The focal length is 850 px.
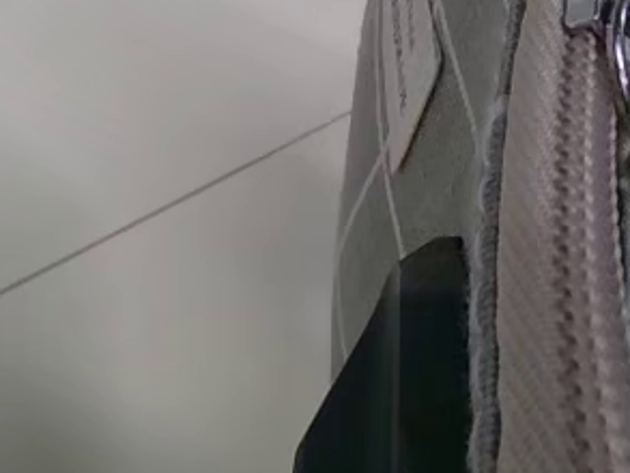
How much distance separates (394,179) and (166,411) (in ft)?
0.38

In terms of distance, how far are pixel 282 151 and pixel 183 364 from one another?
105 millimetres

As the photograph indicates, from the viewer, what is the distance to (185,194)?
282mm

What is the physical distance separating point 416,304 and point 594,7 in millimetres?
30

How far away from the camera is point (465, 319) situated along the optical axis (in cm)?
7.1

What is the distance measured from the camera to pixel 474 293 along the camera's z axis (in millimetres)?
65

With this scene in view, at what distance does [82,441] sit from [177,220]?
85 millimetres

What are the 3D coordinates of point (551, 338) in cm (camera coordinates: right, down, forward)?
(1.7, 0.7, 6.0)

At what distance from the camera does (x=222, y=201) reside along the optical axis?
283 millimetres

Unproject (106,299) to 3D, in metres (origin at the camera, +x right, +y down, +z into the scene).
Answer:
(-0.057, 0.017, 0.242)

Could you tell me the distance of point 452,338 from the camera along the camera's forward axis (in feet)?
0.23

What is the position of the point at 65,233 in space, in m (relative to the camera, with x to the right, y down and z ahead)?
(-0.073, -0.001, 0.259)

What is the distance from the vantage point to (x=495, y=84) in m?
0.08

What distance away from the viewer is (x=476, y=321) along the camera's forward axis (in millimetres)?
64

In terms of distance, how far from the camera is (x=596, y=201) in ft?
0.21

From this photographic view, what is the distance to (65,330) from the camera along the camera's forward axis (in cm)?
23.1
